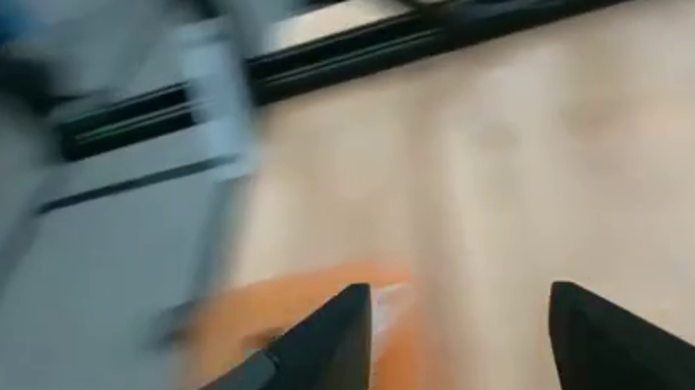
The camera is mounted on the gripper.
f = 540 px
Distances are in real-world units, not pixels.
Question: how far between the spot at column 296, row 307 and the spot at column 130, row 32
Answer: Close to 121.6in.

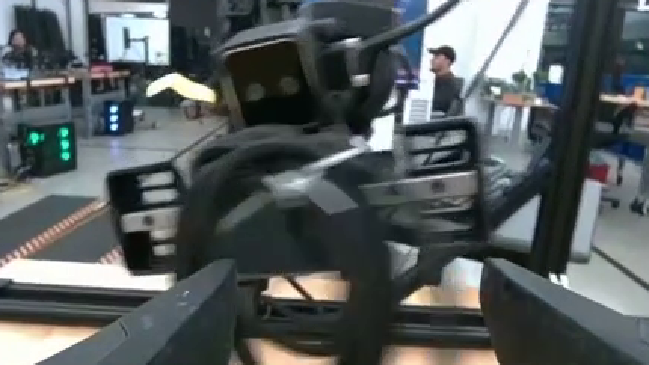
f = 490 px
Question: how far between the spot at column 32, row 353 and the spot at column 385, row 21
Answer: Close to 19.6in.

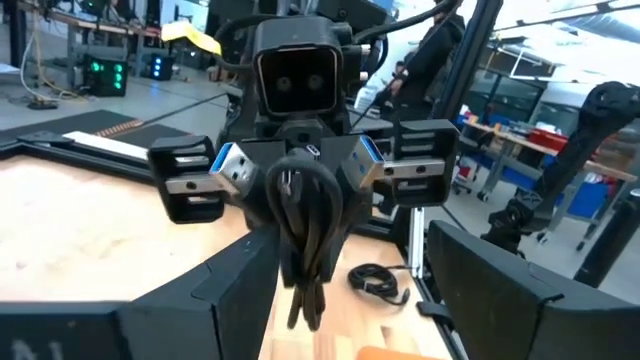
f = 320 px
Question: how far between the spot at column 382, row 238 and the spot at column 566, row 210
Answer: Close to 148.0in.

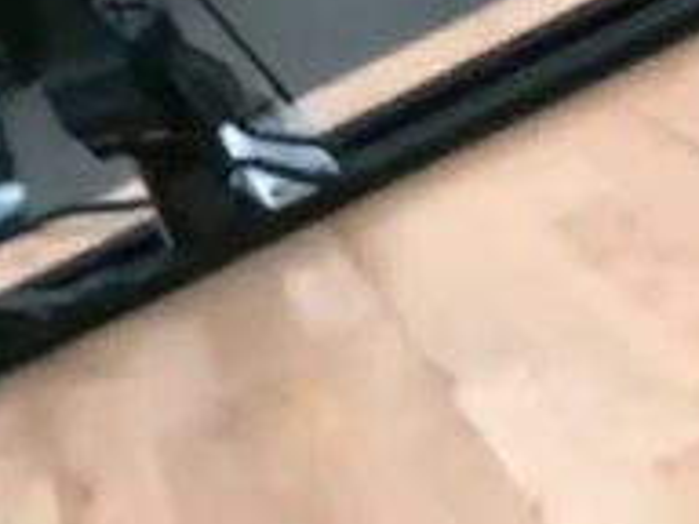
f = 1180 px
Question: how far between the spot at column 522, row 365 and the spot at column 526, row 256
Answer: Close to 3.3in.

